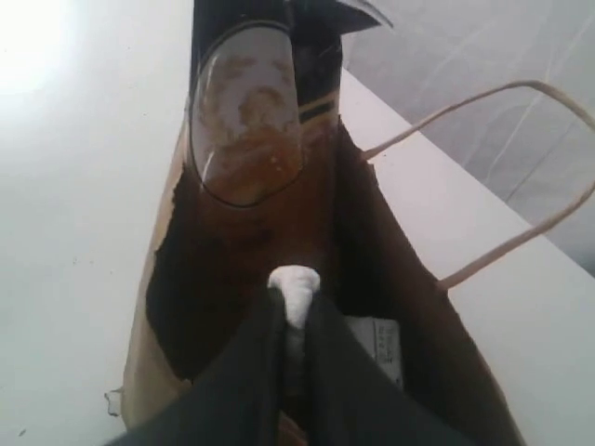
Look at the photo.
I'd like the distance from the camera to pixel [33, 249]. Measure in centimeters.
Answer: Around 43.9 centimeters.
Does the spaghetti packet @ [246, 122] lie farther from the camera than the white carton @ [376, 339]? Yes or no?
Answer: no
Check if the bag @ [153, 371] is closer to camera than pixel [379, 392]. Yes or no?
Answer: no
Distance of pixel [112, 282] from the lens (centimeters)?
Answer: Roughly 42.9 centimeters from the viewpoint.
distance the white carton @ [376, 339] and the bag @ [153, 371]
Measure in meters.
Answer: Roughly 0.127 meters.
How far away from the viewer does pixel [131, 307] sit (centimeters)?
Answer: It's roughly 41.7 centimeters from the lens.
